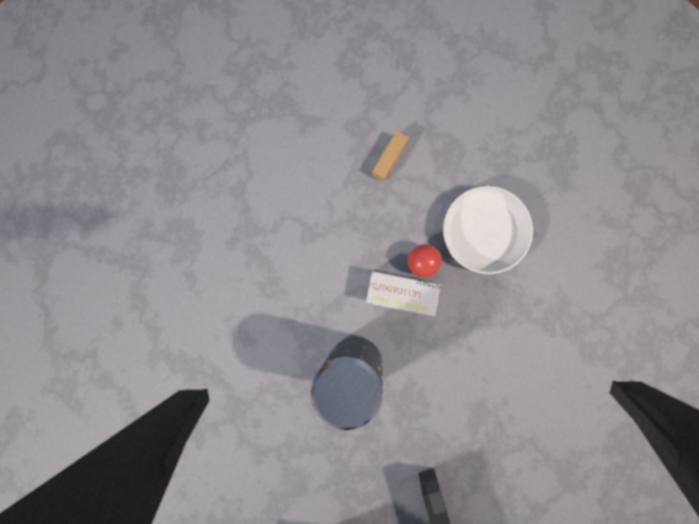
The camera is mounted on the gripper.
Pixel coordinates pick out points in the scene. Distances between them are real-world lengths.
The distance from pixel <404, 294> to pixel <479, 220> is 5.3 in.
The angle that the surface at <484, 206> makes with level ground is 0 degrees.
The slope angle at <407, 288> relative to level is 0 degrees.
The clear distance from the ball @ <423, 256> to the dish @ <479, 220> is 0.5 in.
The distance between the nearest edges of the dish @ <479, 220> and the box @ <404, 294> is 1.4 in.
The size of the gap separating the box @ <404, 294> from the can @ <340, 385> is 1.7 in.
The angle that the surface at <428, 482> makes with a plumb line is 0 degrees.
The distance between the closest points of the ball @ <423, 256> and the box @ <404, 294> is 0.2 in.
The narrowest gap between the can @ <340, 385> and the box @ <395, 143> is 7.7 in.
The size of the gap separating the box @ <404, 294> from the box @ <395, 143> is 4.5 in.
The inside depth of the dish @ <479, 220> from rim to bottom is 0.7 in.
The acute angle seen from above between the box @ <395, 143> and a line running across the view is 59 degrees.
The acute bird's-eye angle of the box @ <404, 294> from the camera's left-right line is 11 degrees.
